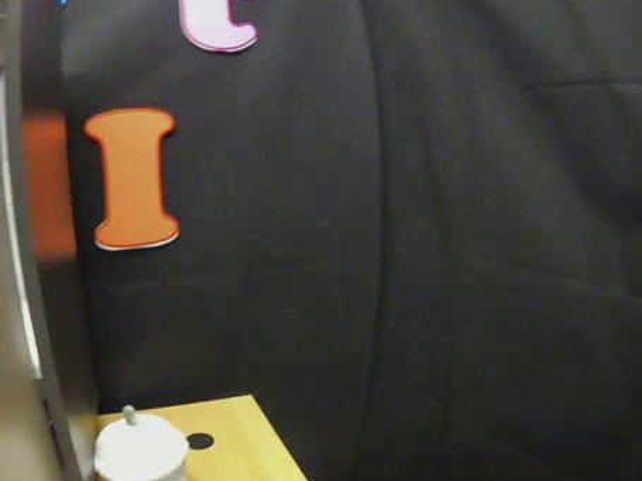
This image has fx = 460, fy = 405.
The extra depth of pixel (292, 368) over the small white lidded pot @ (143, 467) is 24 cm.
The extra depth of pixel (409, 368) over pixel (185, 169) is 9 cm.
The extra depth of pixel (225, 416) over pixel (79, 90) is 8 cm.
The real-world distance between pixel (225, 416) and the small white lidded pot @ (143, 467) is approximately 17 cm.
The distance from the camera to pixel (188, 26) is 39 cm.
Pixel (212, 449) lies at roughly 37 cm from the camera.
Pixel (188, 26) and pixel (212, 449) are 47 cm apart.
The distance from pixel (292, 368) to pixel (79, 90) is 40 cm.
